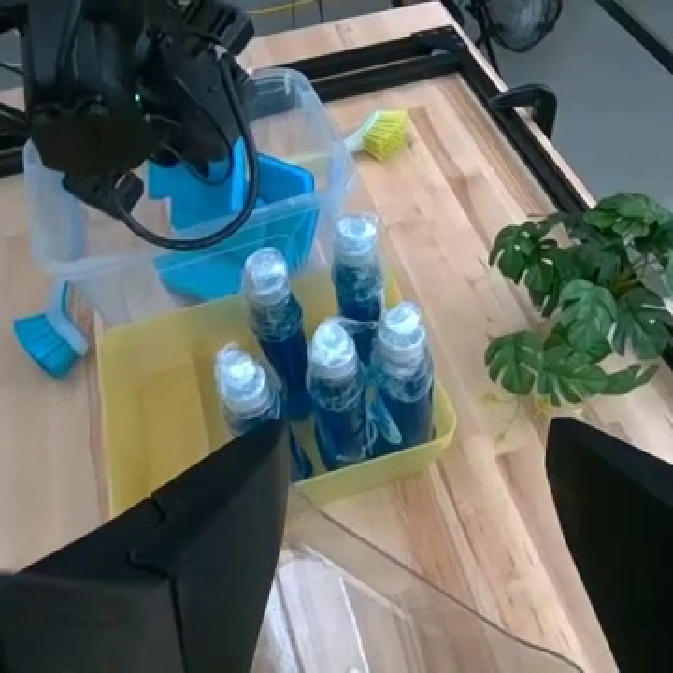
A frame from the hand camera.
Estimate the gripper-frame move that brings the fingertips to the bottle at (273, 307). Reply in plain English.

The TCP reaches the bottle at (273, 307) after a tool-frame translation of 3.1 inches to the left, 2.9 inches down and 11.9 inches forward.

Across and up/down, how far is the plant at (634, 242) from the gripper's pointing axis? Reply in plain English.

In the gripper's own frame, pointing the fingers straight at the plant at (634, 242) calls for a shift of 7.8 inches to the right and 1.7 inches down.

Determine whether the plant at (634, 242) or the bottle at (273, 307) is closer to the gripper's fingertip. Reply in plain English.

Looking at the plant and the bottle at (273, 307), the one closer to the robot's fingers is the bottle.

